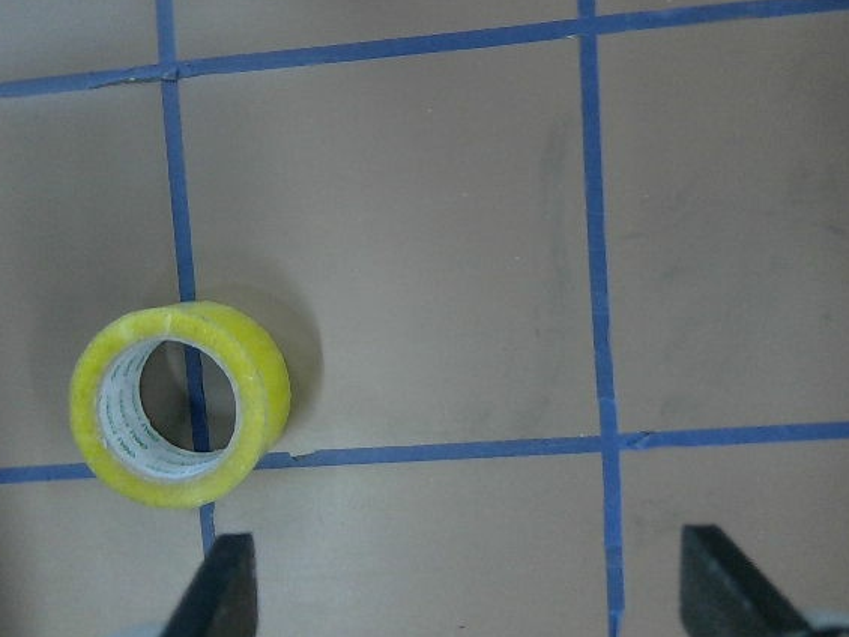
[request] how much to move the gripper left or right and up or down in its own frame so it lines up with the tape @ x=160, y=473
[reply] Left 15.3cm, down 6.4cm
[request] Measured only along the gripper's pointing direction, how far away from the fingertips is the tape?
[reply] 21.7cm
